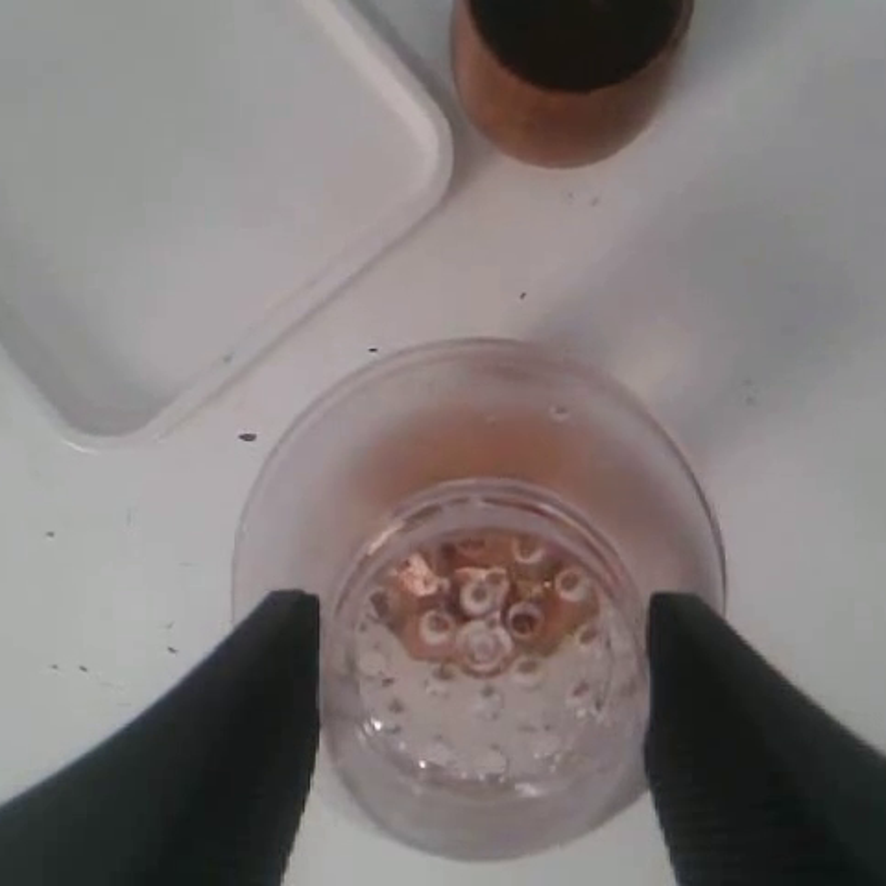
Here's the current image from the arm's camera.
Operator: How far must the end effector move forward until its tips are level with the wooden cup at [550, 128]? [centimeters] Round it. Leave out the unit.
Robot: 17
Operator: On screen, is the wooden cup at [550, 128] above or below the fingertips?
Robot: above
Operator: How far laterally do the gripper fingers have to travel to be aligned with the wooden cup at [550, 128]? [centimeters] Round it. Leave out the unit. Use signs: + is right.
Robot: 2
